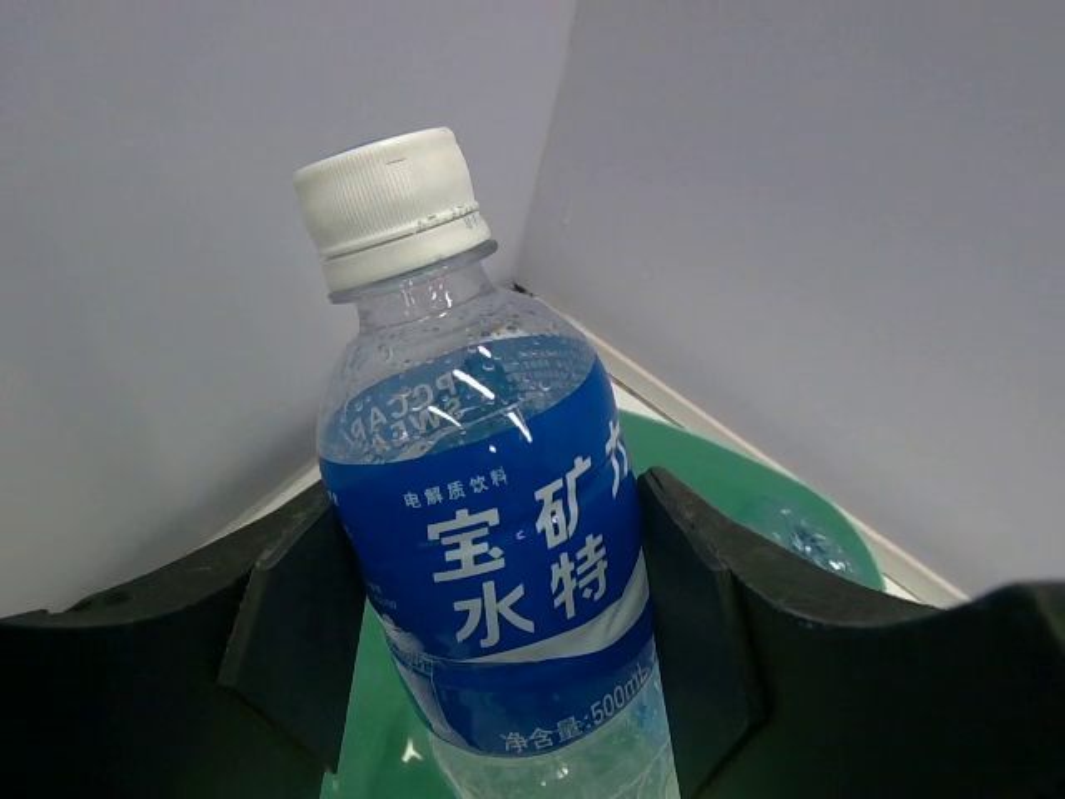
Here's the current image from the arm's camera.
Where would the blue-labelled bottle be in the camera's coordinate system (x right, y down, z forward)? Give x, y, z in centimeters.

(-0.9, 1.1, 10.0)

